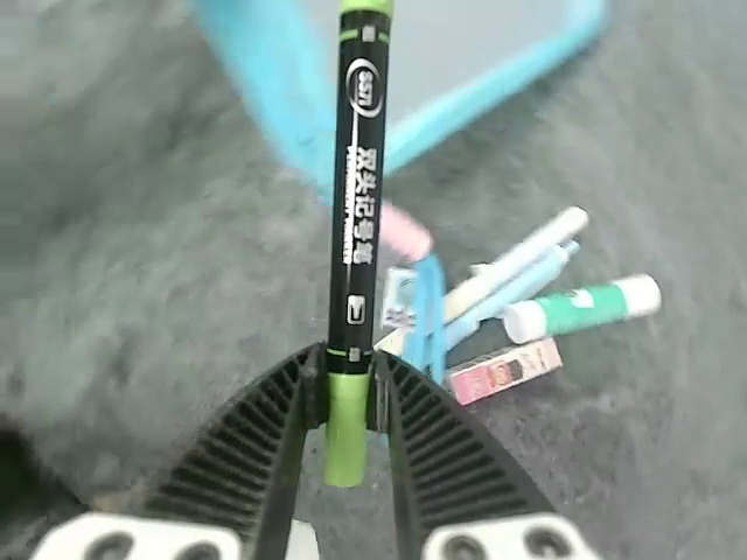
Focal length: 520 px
Operator: How wide does the green-and-white tube measure? Answer in a sentence.
Robot: The green-and-white tube measures 0.020 metres across.
Operator: What's the distance from my viewpoint to the pale blue pen at (512, 288)? Answer in a sentence.
Robot: The pale blue pen at (512, 288) has a depth from the camera of 0.268 metres.
Operator: Estimate the camera's range to the white pen at (512, 258). Answer in a sentence.
Robot: The white pen at (512, 258) appears at a camera distance of 0.270 metres.
